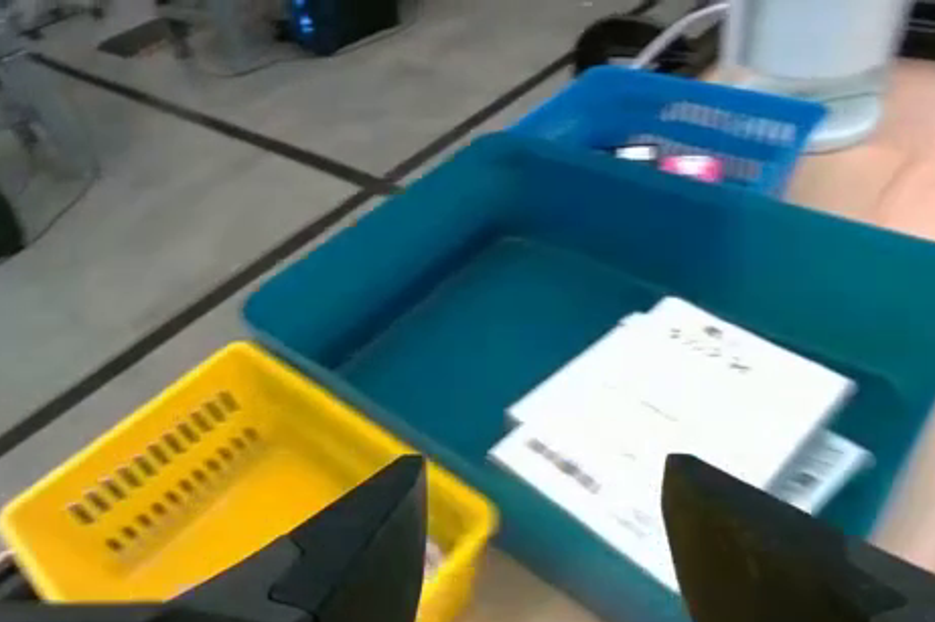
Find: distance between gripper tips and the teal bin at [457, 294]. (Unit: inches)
10.6 inches
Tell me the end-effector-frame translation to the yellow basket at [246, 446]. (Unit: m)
0.122 meters to the left, 0.079 meters down, 0.172 meters forward
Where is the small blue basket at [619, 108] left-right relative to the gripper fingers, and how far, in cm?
7.3 centimeters to the right
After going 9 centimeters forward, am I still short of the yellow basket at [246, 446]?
yes
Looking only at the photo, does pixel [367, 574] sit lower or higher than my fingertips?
lower
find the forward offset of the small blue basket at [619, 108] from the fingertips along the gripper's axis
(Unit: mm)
364 millimeters
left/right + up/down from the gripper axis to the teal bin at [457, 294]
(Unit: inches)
1.2 inches to the left, 1.2 inches down
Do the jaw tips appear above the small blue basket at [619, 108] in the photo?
no
